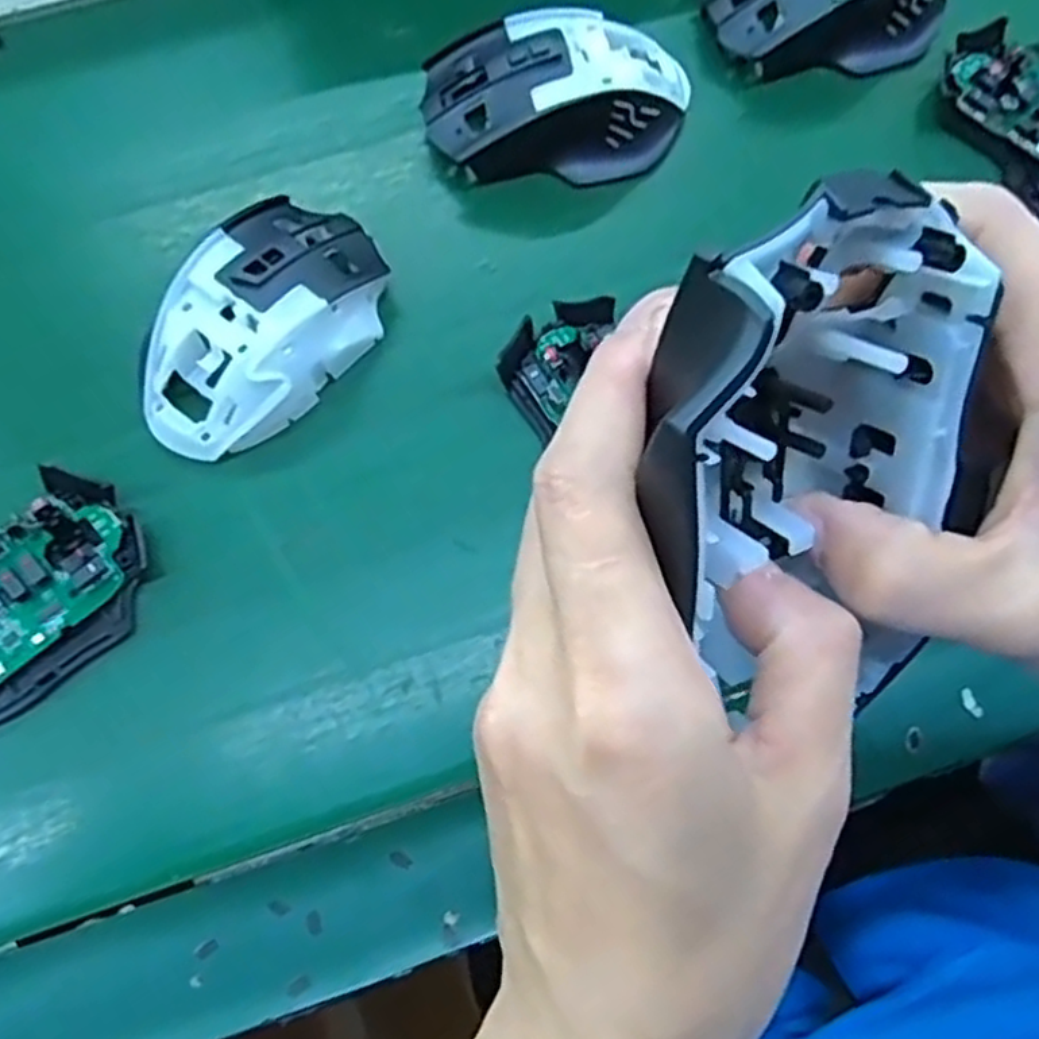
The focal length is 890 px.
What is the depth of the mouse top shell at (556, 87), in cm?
38.3
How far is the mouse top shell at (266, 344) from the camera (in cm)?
35.0
